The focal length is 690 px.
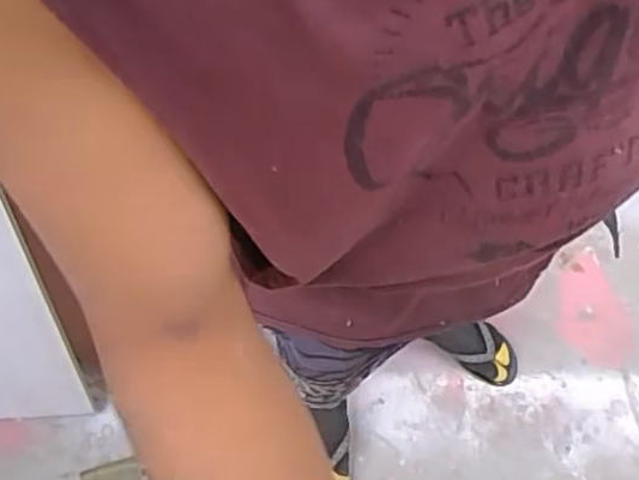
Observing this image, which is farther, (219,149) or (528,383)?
(528,383)

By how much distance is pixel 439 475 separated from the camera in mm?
1333

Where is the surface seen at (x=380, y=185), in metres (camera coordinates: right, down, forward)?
(0.027, -0.024, 0.316)

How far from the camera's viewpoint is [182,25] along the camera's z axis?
0.22 metres

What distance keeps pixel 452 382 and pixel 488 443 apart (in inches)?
5.23

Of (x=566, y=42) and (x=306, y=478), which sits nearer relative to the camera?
(x=566, y=42)

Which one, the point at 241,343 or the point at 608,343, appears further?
the point at 608,343

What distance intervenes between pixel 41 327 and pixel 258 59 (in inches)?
45.97

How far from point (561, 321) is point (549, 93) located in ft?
4.16

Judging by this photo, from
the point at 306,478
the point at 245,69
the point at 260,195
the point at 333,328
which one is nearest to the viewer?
the point at 245,69

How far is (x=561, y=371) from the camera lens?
4.745 feet

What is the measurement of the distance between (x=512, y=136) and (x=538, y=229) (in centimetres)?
7.8

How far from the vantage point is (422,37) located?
0.796 feet

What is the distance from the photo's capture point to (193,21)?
0.708 ft

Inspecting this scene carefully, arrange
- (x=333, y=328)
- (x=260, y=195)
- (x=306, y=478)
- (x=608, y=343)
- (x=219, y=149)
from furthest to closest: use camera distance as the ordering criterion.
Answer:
(x=608, y=343)
(x=333, y=328)
(x=306, y=478)
(x=260, y=195)
(x=219, y=149)

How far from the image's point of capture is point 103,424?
1.33 metres

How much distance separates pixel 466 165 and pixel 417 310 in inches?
10.02

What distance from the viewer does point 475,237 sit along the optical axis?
0.39m

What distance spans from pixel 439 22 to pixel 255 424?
0.673ft

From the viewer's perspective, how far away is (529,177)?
0.34m

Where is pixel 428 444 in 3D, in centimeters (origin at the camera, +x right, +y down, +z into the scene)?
(21.0, 39.7, 135.7)

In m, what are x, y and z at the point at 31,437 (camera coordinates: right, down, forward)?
(-0.571, 0.391, 1.319)

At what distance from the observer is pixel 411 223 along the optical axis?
1.276 ft
